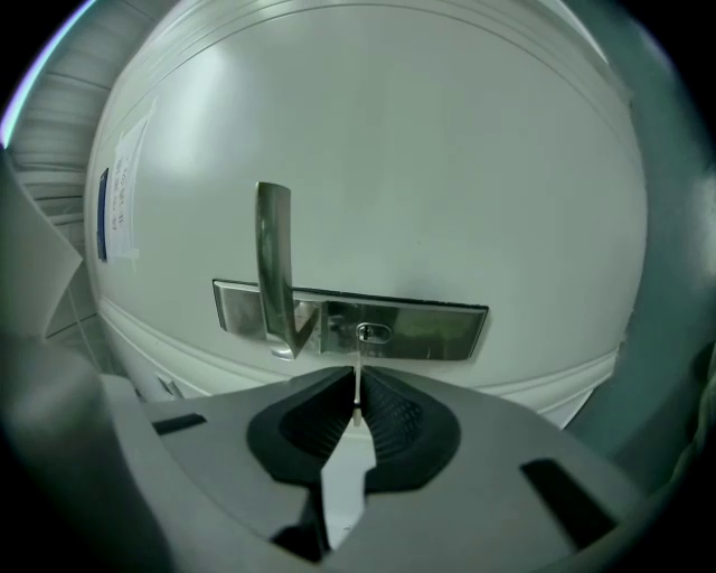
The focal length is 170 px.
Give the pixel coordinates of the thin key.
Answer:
[357, 391]

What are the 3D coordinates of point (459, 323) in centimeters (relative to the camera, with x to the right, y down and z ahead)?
(10.7, 4.3, 16.3)

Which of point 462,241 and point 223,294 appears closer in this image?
point 462,241

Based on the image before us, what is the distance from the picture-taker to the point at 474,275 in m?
0.15

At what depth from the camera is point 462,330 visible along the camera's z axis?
0.17 m

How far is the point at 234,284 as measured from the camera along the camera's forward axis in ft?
0.56

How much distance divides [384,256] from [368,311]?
55mm

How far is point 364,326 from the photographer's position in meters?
0.17

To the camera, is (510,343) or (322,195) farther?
(510,343)

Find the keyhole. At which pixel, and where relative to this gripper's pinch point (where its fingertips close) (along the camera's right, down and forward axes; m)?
(373,332), offset (0.022, -0.002, 0.063)

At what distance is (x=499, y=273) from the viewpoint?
0.500 feet

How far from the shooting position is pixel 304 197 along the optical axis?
14.6 centimetres

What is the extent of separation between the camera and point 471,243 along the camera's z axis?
147mm

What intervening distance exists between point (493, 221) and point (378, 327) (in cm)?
16.1

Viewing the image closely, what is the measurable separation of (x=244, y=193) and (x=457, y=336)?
27.7cm

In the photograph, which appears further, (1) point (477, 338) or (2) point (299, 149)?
(1) point (477, 338)

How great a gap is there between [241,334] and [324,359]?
0.11 m

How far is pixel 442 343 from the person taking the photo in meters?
0.17

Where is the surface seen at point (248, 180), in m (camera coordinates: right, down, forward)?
(-0.115, -0.108, 0.143)
